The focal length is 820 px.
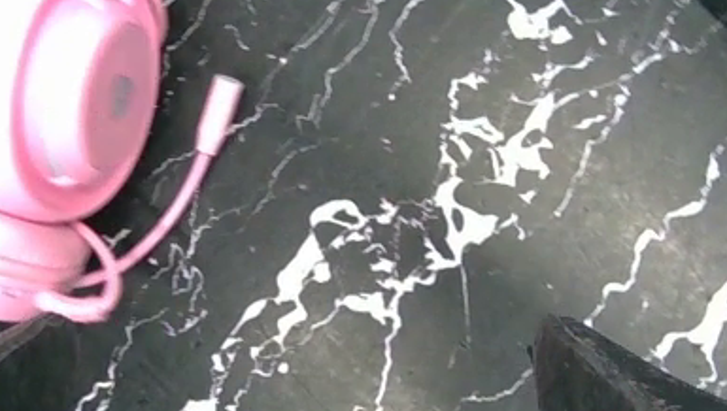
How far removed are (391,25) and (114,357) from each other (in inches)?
7.26

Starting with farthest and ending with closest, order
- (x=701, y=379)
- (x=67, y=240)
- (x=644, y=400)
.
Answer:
(x=701, y=379), (x=67, y=240), (x=644, y=400)

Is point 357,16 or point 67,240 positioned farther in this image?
point 357,16

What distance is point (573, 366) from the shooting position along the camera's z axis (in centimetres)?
12.5

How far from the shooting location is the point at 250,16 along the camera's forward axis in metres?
0.34

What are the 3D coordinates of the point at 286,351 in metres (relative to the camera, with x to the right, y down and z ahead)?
(-0.032, 0.061, 0.340)

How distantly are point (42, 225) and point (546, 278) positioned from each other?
189mm

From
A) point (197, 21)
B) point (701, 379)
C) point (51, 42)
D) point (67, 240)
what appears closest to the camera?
point (51, 42)

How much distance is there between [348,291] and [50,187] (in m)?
0.12

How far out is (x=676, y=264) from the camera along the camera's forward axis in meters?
0.32

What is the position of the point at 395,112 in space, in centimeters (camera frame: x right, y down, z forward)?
(1.3, -3.7, 33.4)

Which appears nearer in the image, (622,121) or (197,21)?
(622,121)

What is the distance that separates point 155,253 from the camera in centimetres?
34.9

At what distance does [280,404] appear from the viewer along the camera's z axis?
1.115 ft

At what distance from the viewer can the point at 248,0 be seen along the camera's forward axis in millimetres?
344

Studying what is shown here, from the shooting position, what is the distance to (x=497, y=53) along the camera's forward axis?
32.8cm

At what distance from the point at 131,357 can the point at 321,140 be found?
12.5 cm

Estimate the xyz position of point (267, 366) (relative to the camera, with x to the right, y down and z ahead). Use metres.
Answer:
(-0.041, 0.068, 0.341)

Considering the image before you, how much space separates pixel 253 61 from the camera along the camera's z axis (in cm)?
34.3

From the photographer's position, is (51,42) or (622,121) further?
(622,121)

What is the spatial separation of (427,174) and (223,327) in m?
0.11

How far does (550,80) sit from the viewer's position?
0.33 meters

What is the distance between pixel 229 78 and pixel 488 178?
4.38 inches
